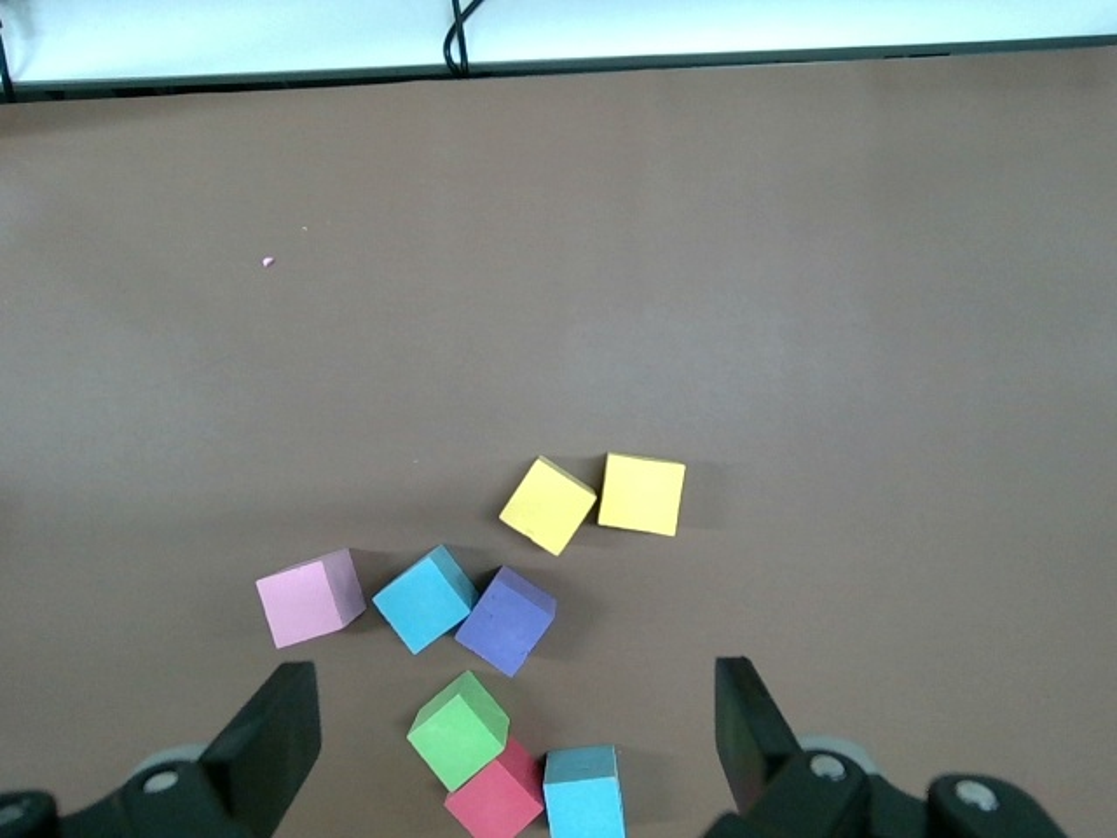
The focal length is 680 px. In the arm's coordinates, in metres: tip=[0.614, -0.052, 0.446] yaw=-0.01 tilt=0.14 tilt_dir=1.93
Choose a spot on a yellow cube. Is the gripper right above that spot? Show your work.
Yellow cube: at (548, 507)
Spot straight below the gripper: (570, 501)
Offset right in the image ≈ -0.018 m
Offset up in the image ≈ -0.004 m
Image right, in the arm's axes = (cos(yaw), sin(yaw)) = (cos(-0.01), sin(-0.01)) = (1.000, -0.010)
Image up, in the arm's axes = (-sin(yaw), cos(yaw)) = (0.010, 1.000)
Move = offset right × image right + offset up × image up = -0.018 × (1.000, -0.010) + (-0.004) × (0.010, 1.000) = (-0.018, -0.004) m
New position = tip + move = (0.614, -0.052) + (-0.018, -0.004) = (0.596, -0.056) m
Length of the move = √((-0.018)² + (-0.004)²) = 0.018 m
Lined up (within 0.02 m)? 0.018 < 0.02, so yes
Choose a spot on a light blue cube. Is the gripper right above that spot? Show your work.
Light blue cube: at (431, 594)
Spot straight below the gripper: (570, 501)
Offset right in the image ≈ -0.116 m
Offset up in the image ≈ -0.076 m
Image right, in the arm's axes = (cos(yaw), sin(yaw)) = (cos(-0.01), sin(-0.01)) = (1.000, -0.010)
Image up, in the arm's axes = (-sin(yaw), cos(yaw)) = (0.010, 1.000)
Move = offset right × image right + offset up × image up = -0.116 × (1.000, -0.010) + (-0.076) × (0.010, 1.000) = (-0.117, -0.075) m
New position = tip + move = (0.614, -0.052) + (-0.117, -0.075) = (0.497, -0.127) m
Length of the move = √((-0.117)² + (-0.075)²) = 0.139 m
Lined up (within 0.02 m)? 0.139 ≥ 0.02, so no
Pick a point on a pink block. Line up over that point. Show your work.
Pink block: at (311, 597)
Spot straight below the gripper: (570, 501)
Offset right in the image ≈ -0.214 m
Offset up in the image ≈ -0.076 m
Image right, in the arm's axes = (cos(yaw), sin(yaw)) = (cos(-0.01), sin(-0.01)) = (1.000, -0.010)
Image up, in the arm's axes = (-sin(yaw), cos(yaw)) = (0.010, 1.000)
Move = offset right × image right + offset up × image up = -0.214 × (1.000, -0.010) + (-0.076) × (0.010, 1.000) = (-0.215, -0.074) m
New position = tip + move = (0.614, -0.052) + (-0.215, -0.074) = (0.399, -0.126) m
Length of the move = √((-0.215)² + (-0.074)²) = 0.227 m
Lined up before the move (within 0.02 m)? 0.227 ≥ 0.02, so no
